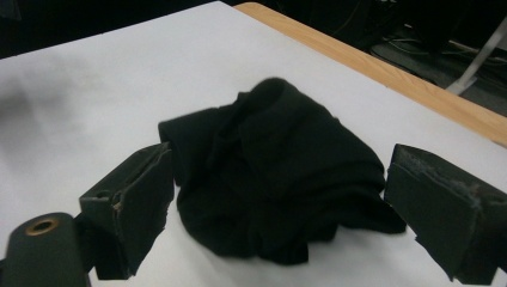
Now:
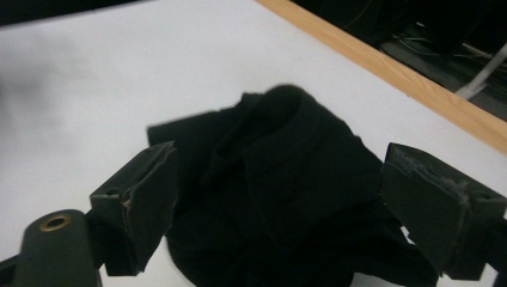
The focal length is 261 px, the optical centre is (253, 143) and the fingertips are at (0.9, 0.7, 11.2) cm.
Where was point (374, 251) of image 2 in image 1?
[354, 207]
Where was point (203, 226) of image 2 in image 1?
[210, 199]
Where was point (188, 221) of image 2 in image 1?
[197, 197]
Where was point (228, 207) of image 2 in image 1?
[231, 182]
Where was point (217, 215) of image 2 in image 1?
[221, 190]
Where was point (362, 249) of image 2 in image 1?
[343, 205]
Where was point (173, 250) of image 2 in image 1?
[186, 222]
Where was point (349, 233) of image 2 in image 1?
[331, 192]
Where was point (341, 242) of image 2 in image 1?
[325, 199]
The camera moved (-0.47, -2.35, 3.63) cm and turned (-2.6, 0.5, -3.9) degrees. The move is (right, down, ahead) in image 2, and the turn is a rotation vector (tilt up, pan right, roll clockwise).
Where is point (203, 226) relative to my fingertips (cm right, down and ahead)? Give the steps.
In image 1: (210, 199)
Lens distortion: small
Corrected for the turn = (210, 199) rotated by (2.6, -0.5, 3.9) degrees = (205, 184)
Parallax in y = 184 − 226 = -42 px
Pixels from centre = 184 − 143 = 41 px
Depth = (focal length × move down − pixels from centre × move ahead) / parallax = (261 × (-2.35) − 41 × 3.63) / (-42) = (-613.35 − 148.83) / (-42) = -762.18 / (-42) = 18.1 cm
Right of the camera = (x − centre x) × depth / focal length = (203 − 253) × 18.1 / 261 = -3.5 cm
Down from the camera = (y − centre y) × depth / focal length = (226 − 143) × 18.1 / 261 = 5.8 cm
From the fingertips = (right, down, depth) − fingertips = (-3.5, 5.8, 18.1) − (0.9, 0.7, 11.2) = (-4.4, 5.1, 6.9) cm
Between the fingers? no
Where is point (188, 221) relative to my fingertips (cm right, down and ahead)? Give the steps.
In image 1: (197, 197)
Lens distortion: small
Corrected for the turn = (197, 197) rotated by (2.6, -0.5, 3.9) degrees = (192, 181)
Parallax in y = 181 − 221 = -40 px
Pixels from centre = 181 − 143 = 38 px
Depth = (focal length × move down − pixels from centre × move ahead) / parallax = (261 × (-2.35) − 38 × 3.63) / (-40) = (-613.35 − 137.94) / (-40) = -751.29 / (-40) = 18.8 cm
Right of the camera = (x − centre x) × depth / focal length = (188 − 253) × 18.8 / 261 = -4.7 cm
Down from the camera = (y − centre y) × depth / focal length = (221 − 143) × 18.8 / 261 = 5.6 cm
From the fingertips = (right, down, depth) − fingertips = (-4.7, 5.6, 18.8) − (0.9, 0.7, 11.2) = (-5.6, 4.9, 7.6) cm
Between the fingers? no
